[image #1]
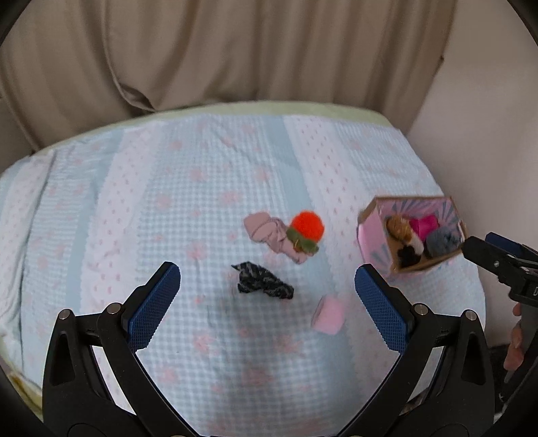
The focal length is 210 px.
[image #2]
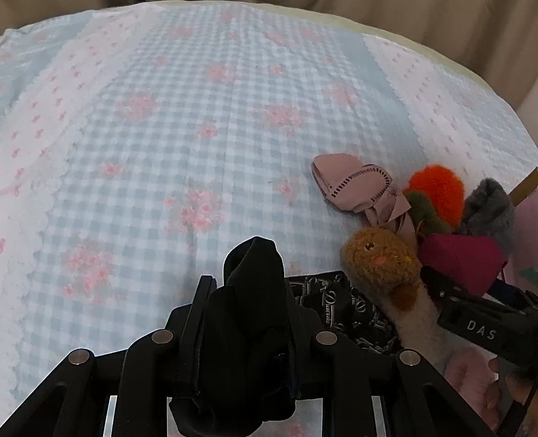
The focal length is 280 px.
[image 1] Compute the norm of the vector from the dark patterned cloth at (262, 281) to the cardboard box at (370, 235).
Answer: 255 millimeters
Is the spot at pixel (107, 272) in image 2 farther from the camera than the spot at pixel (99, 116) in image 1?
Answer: no
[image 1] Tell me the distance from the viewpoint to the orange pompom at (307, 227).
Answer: 446 millimeters
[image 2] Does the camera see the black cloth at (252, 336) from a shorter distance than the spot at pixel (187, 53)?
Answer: yes
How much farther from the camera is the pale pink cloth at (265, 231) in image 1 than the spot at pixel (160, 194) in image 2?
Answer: 233 millimeters
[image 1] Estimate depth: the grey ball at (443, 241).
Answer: 393 millimeters
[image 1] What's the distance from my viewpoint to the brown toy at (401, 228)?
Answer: 452 millimeters
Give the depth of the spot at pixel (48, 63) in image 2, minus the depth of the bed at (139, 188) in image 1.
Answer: -182 millimeters
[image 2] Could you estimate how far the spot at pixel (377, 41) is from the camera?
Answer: 508 millimeters
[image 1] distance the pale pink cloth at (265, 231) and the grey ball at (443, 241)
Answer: 459 millimeters
